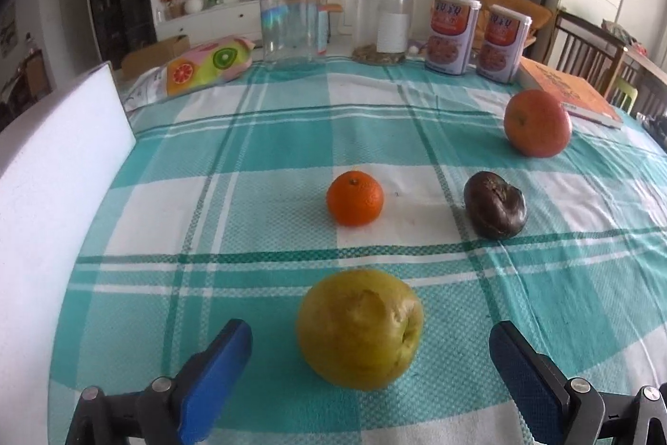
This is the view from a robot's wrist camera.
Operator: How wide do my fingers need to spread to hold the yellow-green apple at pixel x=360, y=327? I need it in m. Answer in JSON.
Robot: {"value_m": 0.05}
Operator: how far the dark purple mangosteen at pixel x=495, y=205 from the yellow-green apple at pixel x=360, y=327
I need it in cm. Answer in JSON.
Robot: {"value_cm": 12}
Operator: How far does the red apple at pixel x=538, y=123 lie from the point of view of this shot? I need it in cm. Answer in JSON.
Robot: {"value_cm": 21}
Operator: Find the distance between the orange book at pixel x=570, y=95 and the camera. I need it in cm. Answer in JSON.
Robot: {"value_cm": 34}
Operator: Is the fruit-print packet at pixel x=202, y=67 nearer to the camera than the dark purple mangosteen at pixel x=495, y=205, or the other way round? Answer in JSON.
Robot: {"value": "dark purple mangosteen"}
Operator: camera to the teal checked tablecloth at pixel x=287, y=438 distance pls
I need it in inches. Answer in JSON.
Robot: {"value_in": 4}
